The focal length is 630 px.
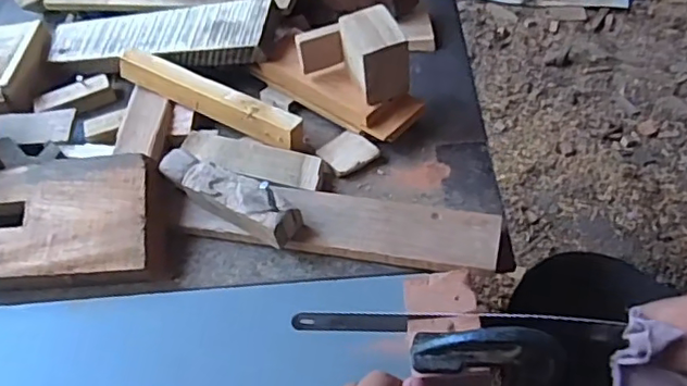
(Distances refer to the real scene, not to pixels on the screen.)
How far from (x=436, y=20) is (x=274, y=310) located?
0.345m

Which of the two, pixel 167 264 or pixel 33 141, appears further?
pixel 33 141

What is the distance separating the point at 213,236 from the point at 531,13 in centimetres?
176.3

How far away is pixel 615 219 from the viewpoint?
1.332 metres

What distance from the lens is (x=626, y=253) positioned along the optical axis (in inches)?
50.35

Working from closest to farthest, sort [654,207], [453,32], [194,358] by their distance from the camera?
1. [194,358]
2. [453,32]
3. [654,207]

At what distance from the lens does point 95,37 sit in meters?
0.601

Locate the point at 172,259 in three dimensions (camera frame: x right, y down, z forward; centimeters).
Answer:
(-12.3, 4.8, 45.7)

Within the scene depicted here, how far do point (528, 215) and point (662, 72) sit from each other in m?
0.662

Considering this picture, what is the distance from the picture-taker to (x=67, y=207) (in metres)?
0.452

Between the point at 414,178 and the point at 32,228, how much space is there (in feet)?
0.906

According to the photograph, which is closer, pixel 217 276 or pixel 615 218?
pixel 217 276

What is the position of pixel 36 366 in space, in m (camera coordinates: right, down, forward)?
(-0.193, 0.110, 0.398)

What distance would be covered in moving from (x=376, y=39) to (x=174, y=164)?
0.174m

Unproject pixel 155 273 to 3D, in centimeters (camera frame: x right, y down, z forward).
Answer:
(-13.2, 5.7, 44.7)

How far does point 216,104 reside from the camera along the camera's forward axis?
1.704 ft

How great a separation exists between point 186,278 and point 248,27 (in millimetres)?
221

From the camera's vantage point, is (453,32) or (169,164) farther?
(453,32)

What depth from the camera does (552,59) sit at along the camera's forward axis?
1.788 meters

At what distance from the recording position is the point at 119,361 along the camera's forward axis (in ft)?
1.302

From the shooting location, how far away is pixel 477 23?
1.963m

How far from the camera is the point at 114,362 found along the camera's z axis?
39.6 centimetres

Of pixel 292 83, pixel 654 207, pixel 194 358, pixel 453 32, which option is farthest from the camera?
pixel 654 207
